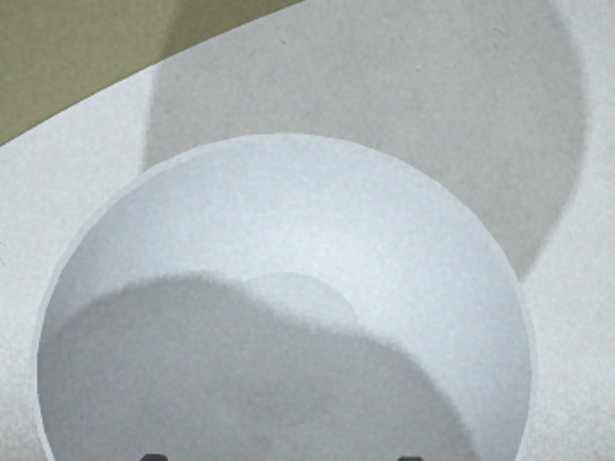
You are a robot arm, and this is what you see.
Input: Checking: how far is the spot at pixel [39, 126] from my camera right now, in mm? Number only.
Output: 264
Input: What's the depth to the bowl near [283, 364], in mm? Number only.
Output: 273
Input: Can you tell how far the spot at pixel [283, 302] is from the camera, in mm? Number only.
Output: 271
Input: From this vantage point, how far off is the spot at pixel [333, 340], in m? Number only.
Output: 0.273
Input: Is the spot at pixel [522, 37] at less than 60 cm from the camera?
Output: Yes.
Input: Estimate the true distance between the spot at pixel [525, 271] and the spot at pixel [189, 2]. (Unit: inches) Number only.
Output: 8.4
